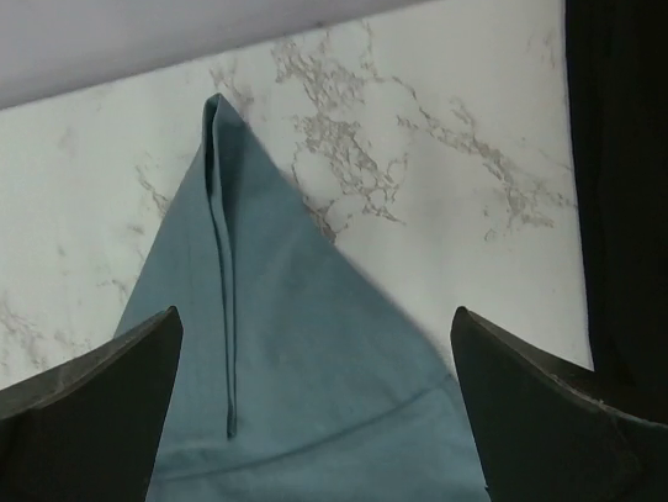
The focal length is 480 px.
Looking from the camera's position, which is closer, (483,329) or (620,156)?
(483,329)

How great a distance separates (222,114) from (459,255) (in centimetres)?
14.7

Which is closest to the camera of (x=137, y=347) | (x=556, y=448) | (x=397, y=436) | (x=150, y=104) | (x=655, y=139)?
(x=556, y=448)

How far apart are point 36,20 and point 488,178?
0.759ft

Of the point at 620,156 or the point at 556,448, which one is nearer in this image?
the point at 556,448

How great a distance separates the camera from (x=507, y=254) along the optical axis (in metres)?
0.242

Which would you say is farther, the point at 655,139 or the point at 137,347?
the point at 655,139

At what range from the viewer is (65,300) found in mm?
274

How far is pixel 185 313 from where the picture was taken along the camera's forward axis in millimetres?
263

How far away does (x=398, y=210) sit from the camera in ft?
0.820

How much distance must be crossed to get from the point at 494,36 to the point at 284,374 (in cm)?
20.6

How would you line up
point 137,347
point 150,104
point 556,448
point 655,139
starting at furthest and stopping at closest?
point 150,104 → point 655,139 → point 137,347 → point 556,448

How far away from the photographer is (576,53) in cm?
23.3

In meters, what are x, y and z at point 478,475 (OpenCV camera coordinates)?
(0.072, 0.112, 0.240)

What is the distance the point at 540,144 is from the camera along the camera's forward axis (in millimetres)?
242

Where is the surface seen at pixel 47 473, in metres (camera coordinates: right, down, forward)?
(-0.046, 0.036, 0.076)

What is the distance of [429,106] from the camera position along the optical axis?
25.0 centimetres

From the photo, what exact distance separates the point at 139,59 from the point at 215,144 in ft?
0.224

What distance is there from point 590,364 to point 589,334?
0.015m

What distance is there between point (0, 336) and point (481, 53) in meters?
0.315

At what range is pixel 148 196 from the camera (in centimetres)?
26.9

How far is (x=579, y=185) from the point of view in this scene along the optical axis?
0.234 m

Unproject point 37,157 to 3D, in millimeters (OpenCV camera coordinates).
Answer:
(-176, -56, 280)
